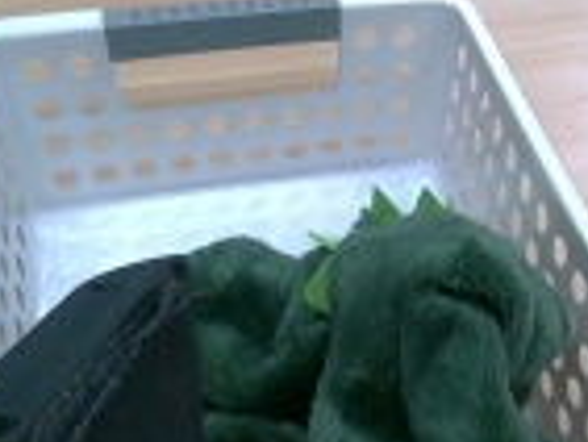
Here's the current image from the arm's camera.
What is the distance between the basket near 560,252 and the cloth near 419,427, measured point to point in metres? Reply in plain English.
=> Looks like 0.090 metres.
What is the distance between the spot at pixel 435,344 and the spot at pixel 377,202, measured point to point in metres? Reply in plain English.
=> Looks like 0.112 metres.
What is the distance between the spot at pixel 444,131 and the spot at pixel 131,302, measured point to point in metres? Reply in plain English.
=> Looks like 0.269 metres.
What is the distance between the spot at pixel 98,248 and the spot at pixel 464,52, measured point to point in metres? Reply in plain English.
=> Looks like 0.148 metres.
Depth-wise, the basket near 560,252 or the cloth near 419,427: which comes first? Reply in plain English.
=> The cloth is closer.
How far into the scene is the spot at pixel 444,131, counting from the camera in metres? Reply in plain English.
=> It's roughly 0.344 metres from the lens.
